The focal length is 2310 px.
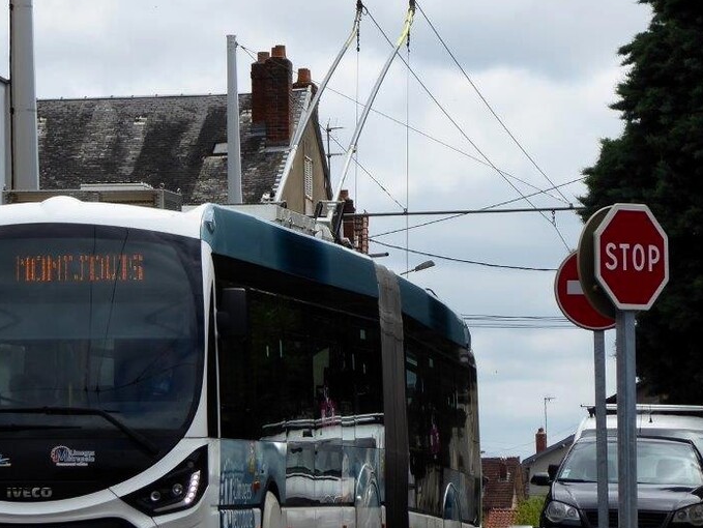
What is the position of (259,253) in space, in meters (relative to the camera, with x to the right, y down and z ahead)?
(-0.68, -0.08, 17.06)

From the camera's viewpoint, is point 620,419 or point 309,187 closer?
point 620,419

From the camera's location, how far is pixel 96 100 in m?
66.6

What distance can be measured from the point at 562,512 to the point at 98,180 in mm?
40611

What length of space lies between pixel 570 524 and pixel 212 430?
775 centimetres

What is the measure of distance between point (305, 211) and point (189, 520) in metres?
56.9

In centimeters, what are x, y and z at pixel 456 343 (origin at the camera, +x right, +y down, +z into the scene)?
(119, 90, 2630)

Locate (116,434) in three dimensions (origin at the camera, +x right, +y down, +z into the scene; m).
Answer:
(-1.52, 1.10, 15.01)

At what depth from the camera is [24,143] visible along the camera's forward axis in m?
22.8

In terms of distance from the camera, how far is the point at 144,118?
65384mm

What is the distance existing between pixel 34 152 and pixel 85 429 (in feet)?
26.5

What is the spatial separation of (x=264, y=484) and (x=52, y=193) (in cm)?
264

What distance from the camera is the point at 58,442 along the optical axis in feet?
49.1

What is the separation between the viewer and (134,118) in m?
65.4

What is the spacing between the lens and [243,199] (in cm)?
5911

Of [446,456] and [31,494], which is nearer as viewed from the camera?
[31,494]

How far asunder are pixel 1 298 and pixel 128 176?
46821mm

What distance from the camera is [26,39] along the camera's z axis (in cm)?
2351

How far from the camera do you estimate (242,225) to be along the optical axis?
54.8ft

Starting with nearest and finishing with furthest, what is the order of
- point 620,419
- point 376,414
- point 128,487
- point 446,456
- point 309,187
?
point 620,419 → point 128,487 → point 376,414 → point 446,456 → point 309,187

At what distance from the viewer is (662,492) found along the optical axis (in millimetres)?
22416

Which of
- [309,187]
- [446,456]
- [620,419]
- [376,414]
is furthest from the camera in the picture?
[309,187]
